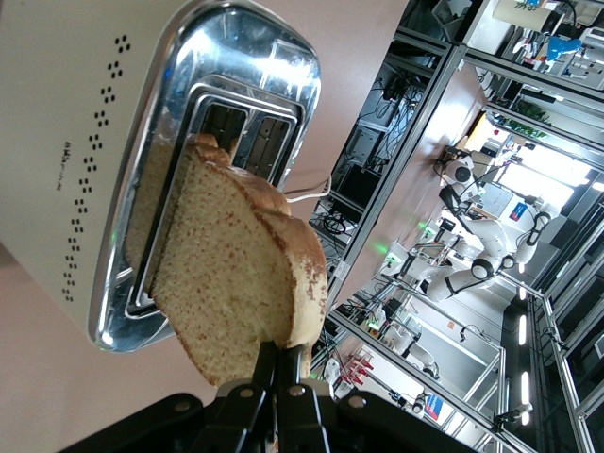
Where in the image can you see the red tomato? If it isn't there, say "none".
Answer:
none
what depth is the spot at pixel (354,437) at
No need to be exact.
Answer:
Maybe 4 inches.
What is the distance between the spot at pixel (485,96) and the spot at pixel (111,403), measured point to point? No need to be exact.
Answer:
That's roughly 87 inches.
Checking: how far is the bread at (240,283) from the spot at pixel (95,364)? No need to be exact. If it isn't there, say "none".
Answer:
That's roughly 19 inches.
